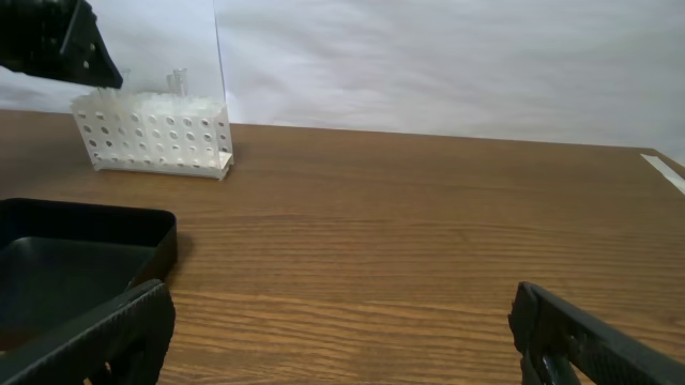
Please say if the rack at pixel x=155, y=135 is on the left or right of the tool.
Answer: That's left.
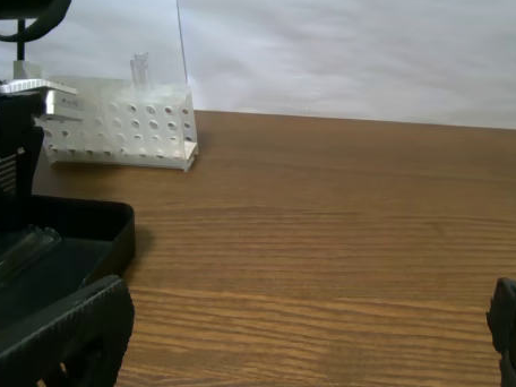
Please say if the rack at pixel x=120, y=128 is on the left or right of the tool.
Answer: That's left.
